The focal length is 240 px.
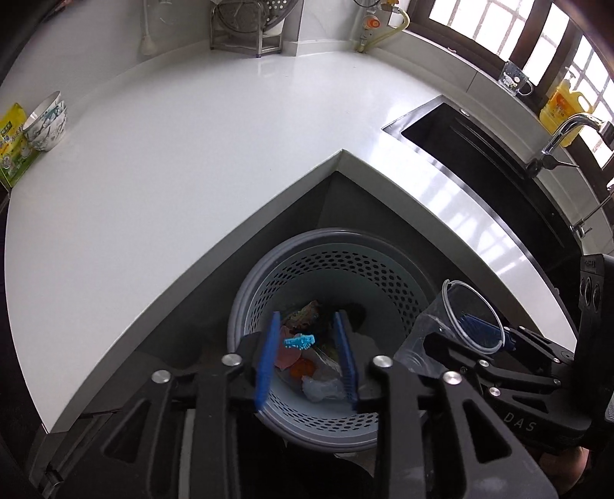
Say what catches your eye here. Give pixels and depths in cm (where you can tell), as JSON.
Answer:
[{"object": "sink", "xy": [487, 161], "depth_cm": 46.8}, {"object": "tap", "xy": [562, 131]}, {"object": "drying rack", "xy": [245, 38]}, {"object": "bowls", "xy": [46, 121]}, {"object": "glossy white table", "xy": [161, 164], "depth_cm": 21.5}, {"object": "bottle", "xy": [564, 109]}]

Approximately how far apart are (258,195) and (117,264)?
0.488ft

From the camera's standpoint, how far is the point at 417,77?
507mm

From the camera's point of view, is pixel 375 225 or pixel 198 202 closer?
pixel 198 202

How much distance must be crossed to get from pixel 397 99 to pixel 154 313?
525mm

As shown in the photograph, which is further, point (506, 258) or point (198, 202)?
point (506, 258)

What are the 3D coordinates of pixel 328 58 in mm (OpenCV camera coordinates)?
(57, -516, 447)

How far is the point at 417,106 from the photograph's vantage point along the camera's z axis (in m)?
0.378

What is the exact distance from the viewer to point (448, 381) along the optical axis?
64mm

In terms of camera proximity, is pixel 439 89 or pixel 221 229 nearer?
pixel 221 229

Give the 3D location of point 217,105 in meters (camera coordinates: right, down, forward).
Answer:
(-0.132, -0.225, 0.278)

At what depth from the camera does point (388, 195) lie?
0.263 m

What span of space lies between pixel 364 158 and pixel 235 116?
181mm

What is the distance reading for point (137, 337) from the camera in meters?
0.158

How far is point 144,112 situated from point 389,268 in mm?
464

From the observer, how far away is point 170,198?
0.197m

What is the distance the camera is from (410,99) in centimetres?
39.0

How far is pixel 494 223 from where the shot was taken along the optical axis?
25.3 cm
